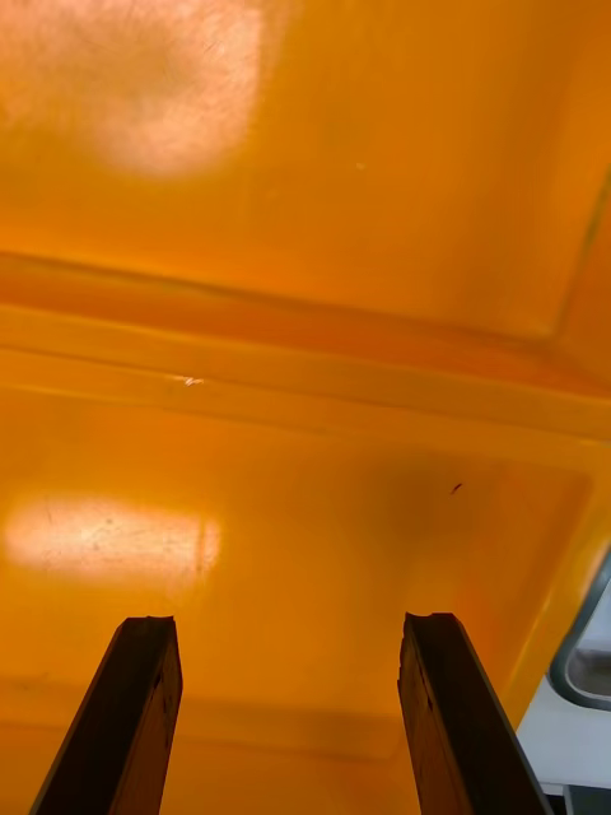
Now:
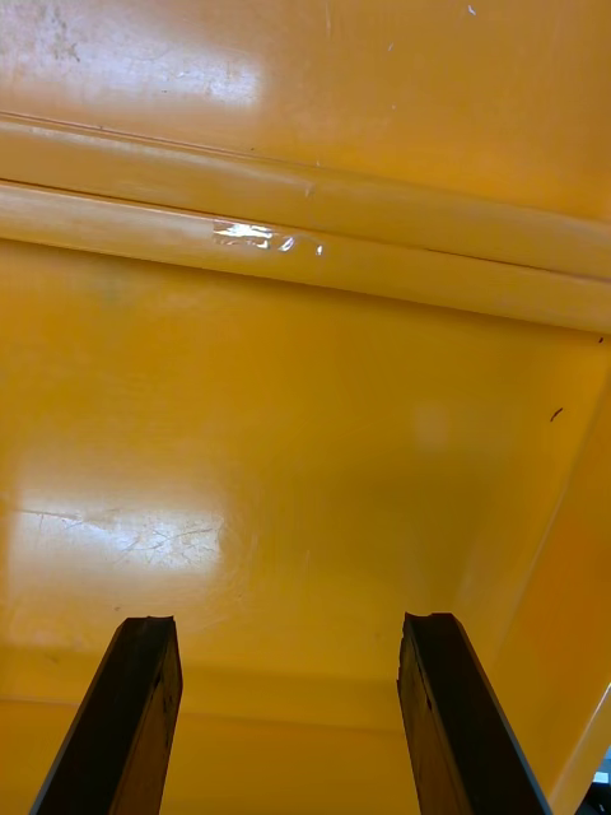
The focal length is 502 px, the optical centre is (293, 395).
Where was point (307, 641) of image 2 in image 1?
[245, 677]
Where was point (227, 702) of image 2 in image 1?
[177, 728]
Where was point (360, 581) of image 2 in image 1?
[289, 627]
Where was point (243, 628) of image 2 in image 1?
[188, 666]
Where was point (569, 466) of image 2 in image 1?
[467, 532]
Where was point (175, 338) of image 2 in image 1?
[116, 428]
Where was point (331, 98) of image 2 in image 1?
[238, 237]
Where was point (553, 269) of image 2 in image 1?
[396, 408]
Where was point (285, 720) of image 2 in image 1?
[230, 744]
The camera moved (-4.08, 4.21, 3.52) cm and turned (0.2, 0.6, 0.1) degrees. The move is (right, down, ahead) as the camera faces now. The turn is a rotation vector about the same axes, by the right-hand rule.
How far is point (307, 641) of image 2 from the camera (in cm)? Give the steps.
In image 1: (245, 677)
Lens distortion: small
With the camera's turn undone = (245, 677) rotated by (-0.2, -0.6, -0.1) degrees = (240, 680)
Parallax in x = 240 - 307 = -67 px
Pixels from centre = 240 - 293 = -53 px
Depth = (focal length * move right - pixels from centre * move ahead) / parallax = (502 * (-4.08) - (-53) * 3.52) / (-67) = (-2048.16 - (-186.56)) / (-67) = -1861.6 / (-67) = 27.8 cm
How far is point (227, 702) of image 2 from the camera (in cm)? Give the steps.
In image 1: (177, 728)
Lens distortion: small
With the camera's turn undone = (177, 728) rotated by (-0.2, -0.6, -0.1) degrees = (172, 732)
Parallax in x = 172 - 227 = -55 px
Pixels from centre = 172 - 293 = -121 px
Depth = (focal length * move right - pixels from centre * move ahead) / parallax = (502 * (-4.08) - (-121) * 3.52) / (-55) = (-2048.16 - (-425.92)) / (-55) = -1622.24 / (-55) = 29.5 cm
